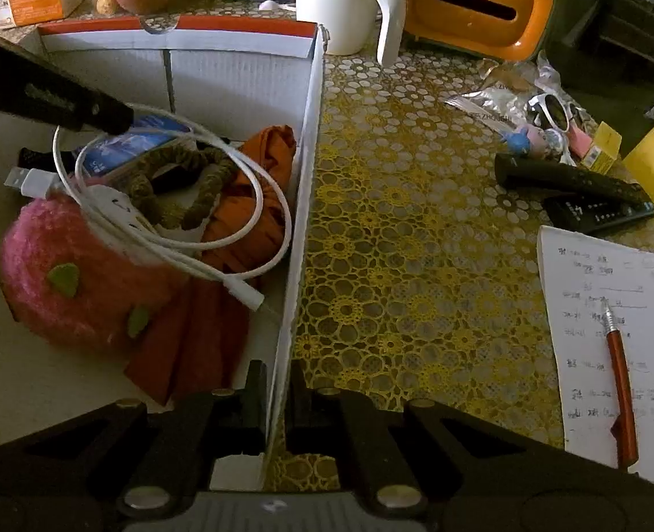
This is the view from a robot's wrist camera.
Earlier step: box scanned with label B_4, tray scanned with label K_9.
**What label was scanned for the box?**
B_4

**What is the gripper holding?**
Nothing visible

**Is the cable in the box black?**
No, the cable in the box is white.

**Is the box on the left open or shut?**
The box is open, with its contents showing.

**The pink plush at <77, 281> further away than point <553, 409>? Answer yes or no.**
No

